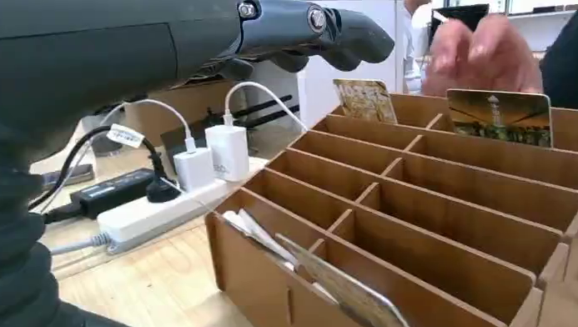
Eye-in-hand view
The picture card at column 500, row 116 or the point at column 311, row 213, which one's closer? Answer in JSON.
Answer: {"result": "picture card at column 500, row 116"}
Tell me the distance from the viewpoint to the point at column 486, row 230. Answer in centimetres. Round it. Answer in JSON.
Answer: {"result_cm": 18}
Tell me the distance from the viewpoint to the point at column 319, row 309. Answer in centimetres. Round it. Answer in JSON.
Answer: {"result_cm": 18}
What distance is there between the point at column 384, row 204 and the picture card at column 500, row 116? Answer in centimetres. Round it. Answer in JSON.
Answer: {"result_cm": 8}
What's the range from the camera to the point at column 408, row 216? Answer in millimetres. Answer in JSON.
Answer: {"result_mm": 215}
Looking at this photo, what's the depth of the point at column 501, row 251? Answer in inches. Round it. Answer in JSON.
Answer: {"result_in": 7}
